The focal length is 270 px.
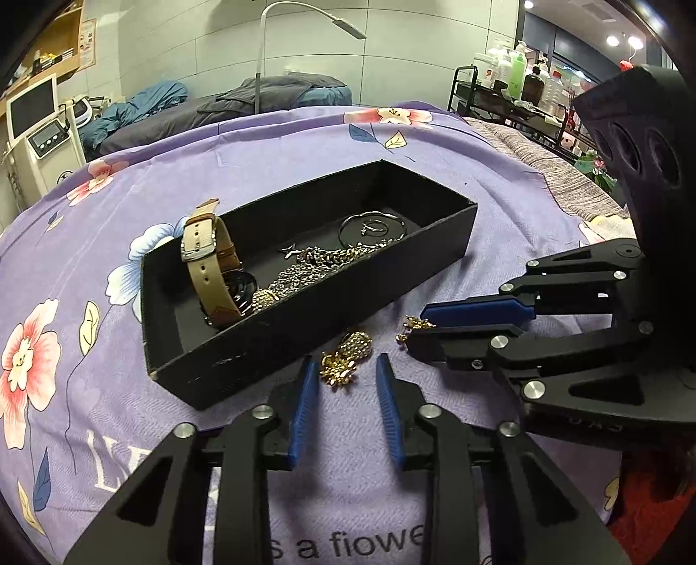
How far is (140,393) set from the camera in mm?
107

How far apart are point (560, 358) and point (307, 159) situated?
32.6 centimetres

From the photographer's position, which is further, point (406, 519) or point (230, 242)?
point (230, 242)

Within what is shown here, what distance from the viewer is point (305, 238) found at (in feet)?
0.632

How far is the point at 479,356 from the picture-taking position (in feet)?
0.306

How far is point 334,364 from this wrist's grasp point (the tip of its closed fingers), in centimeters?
0.8

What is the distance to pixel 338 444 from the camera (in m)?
0.103

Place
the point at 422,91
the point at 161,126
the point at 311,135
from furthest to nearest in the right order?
the point at 422,91 > the point at 161,126 > the point at 311,135

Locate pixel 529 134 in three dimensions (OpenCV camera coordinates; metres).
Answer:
(0.580, -0.512, 0.586)

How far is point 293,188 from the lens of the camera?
168mm

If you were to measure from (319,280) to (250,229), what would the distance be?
9.1 centimetres

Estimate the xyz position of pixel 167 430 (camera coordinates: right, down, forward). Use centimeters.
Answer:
(-8.8, 6.6, 9.5)

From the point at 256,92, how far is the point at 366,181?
0.758m

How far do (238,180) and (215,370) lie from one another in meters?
0.251

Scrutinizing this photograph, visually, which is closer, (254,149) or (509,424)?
(509,424)

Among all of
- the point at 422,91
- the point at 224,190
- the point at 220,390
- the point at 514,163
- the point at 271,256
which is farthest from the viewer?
the point at 422,91

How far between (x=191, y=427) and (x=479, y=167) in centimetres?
38.0

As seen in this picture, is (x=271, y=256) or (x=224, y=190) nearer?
(x=271, y=256)

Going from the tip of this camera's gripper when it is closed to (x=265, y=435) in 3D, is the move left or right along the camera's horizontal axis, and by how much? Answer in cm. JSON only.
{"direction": "left", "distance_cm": 2.5}

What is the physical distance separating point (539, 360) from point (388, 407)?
0.056 meters

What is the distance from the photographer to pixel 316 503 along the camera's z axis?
0.086 metres

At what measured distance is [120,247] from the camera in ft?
0.658

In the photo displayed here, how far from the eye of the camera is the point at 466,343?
102 mm

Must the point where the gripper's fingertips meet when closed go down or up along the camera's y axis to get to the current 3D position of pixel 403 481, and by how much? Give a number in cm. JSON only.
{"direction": "down", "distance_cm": 4.5}

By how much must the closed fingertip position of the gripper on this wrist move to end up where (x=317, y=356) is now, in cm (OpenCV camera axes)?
(-1.5, -0.3, 0.1)

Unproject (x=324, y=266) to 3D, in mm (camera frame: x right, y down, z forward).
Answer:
(-15, -18, 170)

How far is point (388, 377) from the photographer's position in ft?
0.336
